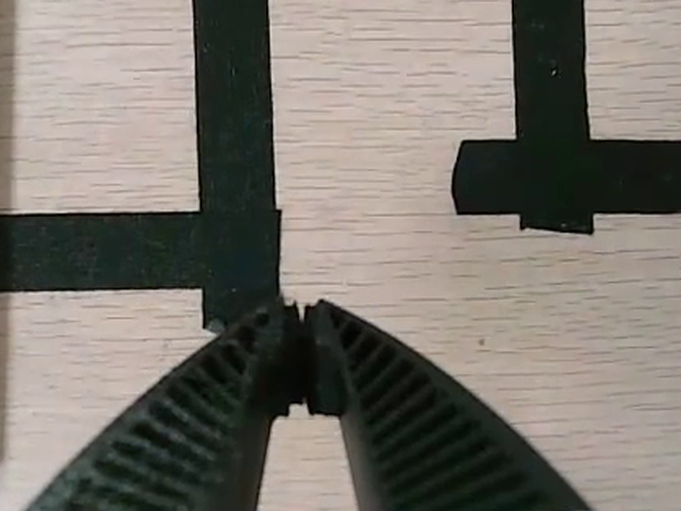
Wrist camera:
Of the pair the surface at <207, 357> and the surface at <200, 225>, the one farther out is the surface at <200, 225>.
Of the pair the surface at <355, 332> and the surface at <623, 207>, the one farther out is the surface at <623, 207>.
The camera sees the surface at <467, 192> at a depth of 18.2 cm.
